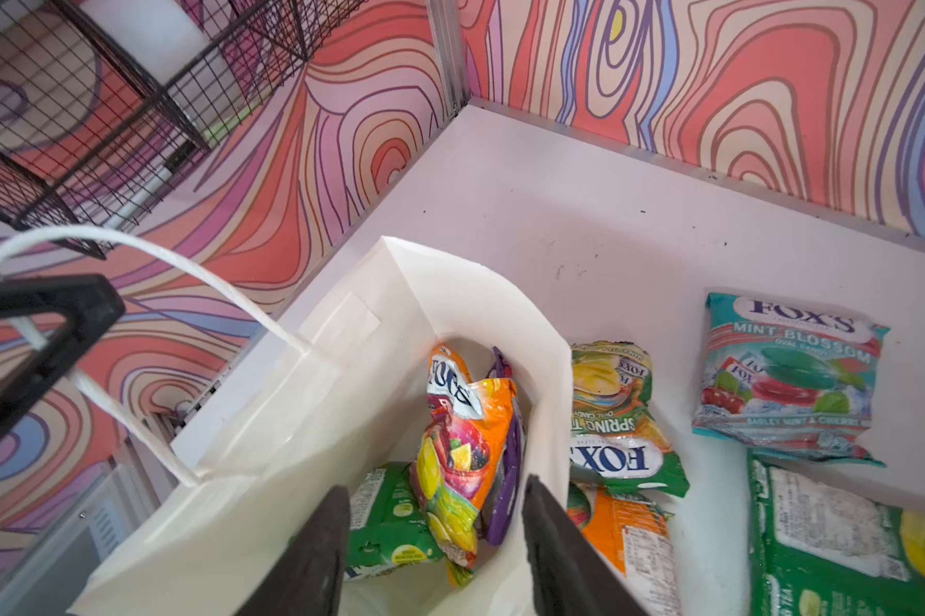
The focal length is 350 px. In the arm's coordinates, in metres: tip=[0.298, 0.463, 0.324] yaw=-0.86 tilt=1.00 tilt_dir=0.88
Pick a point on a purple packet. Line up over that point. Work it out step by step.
Purple packet: pixel (497, 511)
Spot straight below the gripper: (490, 509)
Gap right in the image ≈ 0.004 m
Gap up in the image ≈ -0.001 m
Image right, in the arm's axes = (cos(yaw), sin(yaw)) = (cos(-0.86), sin(-0.86)) = (0.652, -0.758)
Image up, in the arm's axes = (-sin(yaw), cos(yaw)) = (0.758, 0.652)
Move = gap right × image right + gap up × image up = 0.004 × (0.652, -0.758) + (-0.001) × (0.758, 0.652) = (0.002, -0.004) m
New position = tip + move = (0.298, 0.463) + (0.002, -0.004) = (0.300, 0.459) m
Distance to move = √(0.002² + (-0.004)²) = 0.004 m
Lined up already (within 0.02 m)? 0.004 < 0.02, so yes
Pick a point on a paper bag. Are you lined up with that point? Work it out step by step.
Paper bag: pixel (338, 414)
Spot straight below the gripper: (490, 509)
Gap right in the image ≈ -0.096 m
Gap up in the image ≈ 0.055 m
Image right, in the arm's axes = (cos(yaw), sin(yaw)) = (cos(-0.86), sin(-0.86)) = (0.652, -0.758)
Image up, in the arm's axes = (-sin(yaw), cos(yaw)) = (0.758, 0.652)
Move = gap right × image right + gap up × image up = -0.096 × (0.652, -0.758) + 0.055 × (0.758, 0.652) = (-0.021, 0.109) m
New position = tip + move = (0.298, 0.463) + (-0.021, 0.109) = (0.277, 0.572) m
Distance to move = √((-0.021)² + 0.109²) = 0.111 m
Lined up (within 0.02 m)? 0.111 ≥ 0.02, so no
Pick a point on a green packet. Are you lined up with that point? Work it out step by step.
Green packet: pixel (390, 541)
Spot straight below the gripper: (490, 509)
Gap right in the image ≈ -0.083 m
Gap up in the image ≈ -0.020 m
Image right, in the arm's axes = (cos(yaw), sin(yaw)) = (cos(-0.86), sin(-0.86)) = (0.652, -0.758)
Image up, in the arm's axes = (-sin(yaw), cos(yaw)) = (0.758, 0.652)
Move = gap right × image right + gap up × image up = -0.083 × (0.652, -0.758) + (-0.020) × (0.758, 0.652) = (-0.069, 0.050) m
New position = tip + move = (0.298, 0.463) + (-0.069, 0.050) = (0.229, 0.513) m
Distance to move = √((-0.069)² + 0.050²) = 0.085 m
Lined up (within 0.02 m)? 0.085 ≥ 0.02, so no
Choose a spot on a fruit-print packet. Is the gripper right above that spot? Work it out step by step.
Fruit-print packet: pixel (789, 374)
Spot straight below the gripper: (490, 509)
Gap right in the image ≈ 0.269 m
Gap up in the image ≈ 0.100 m
Image right, in the arm's axes = (cos(yaw), sin(yaw)) = (cos(-0.86), sin(-0.86)) = (0.652, -0.758)
Image up, in the arm's axes = (-sin(yaw), cos(yaw)) = (0.758, 0.652)
Move = gap right × image right + gap up × image up = 0.269 × (0.652, -0.758) + 0.100 × (0.758, 0.652) = (0.251, -0.139) m
New position = tip + move = (0.298, 0.463) + (0.251, -0.139) = (0.549, 0.324) m
Distance to move = √(0.251² + (-0.139)²) = 0.287 m
Lined up (within 0.02 m)? 0.287 ≥ 0.02, so no
